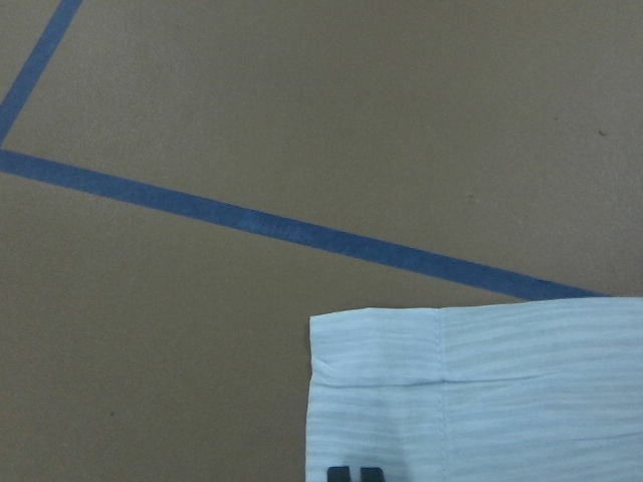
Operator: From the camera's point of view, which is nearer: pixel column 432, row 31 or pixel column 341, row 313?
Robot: pixel column 341, row 313
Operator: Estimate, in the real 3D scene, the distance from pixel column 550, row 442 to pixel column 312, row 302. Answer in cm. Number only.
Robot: 9.5
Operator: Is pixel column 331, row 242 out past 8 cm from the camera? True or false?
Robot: true
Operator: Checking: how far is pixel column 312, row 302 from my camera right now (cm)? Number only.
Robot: 17.9
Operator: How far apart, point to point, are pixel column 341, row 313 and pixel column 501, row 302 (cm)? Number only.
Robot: 6.2
